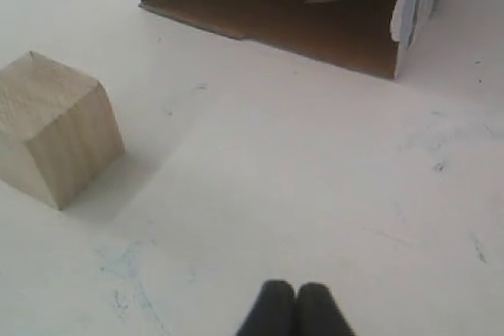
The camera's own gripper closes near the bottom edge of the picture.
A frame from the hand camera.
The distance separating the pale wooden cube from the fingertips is 263 mm.
